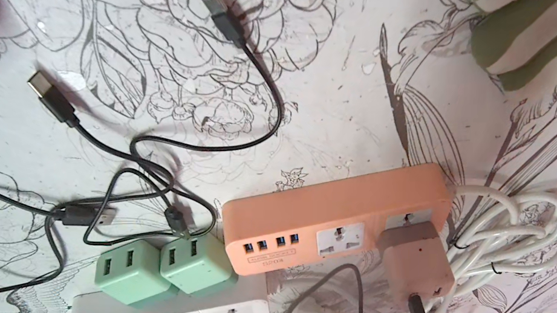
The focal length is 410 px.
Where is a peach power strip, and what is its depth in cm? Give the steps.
Pixel: (300, 226)
Edges: (225, 240), (451, 197)
Apparent size = √((451 − 225)² + (240 − 197)²) = 230 px
Real size ≈ 15.4 cm
Distance from the camera = focal length × real size ÷ apparent size = 410 × 15.4 ÷ 230 = 27.5 cm
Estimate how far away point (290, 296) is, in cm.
42.0
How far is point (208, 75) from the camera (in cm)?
20.0
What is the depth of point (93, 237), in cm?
27.8
